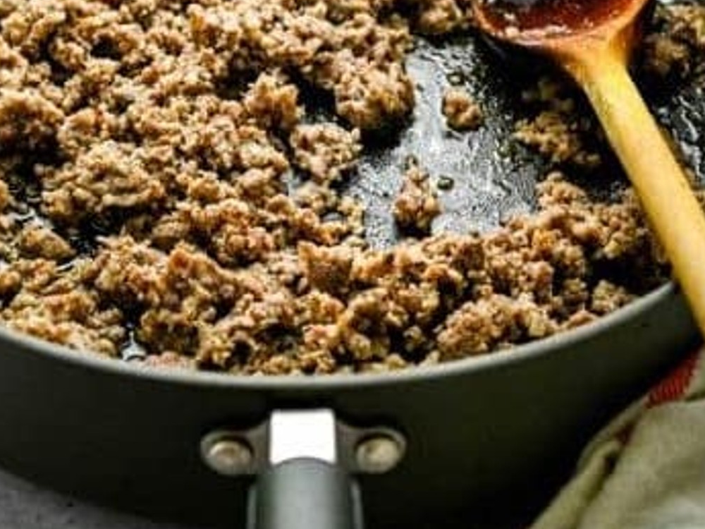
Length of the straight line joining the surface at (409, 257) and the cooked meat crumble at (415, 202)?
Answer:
2.7 cm
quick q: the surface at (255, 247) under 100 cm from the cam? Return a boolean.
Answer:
true
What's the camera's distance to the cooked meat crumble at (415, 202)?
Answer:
88.4 cm
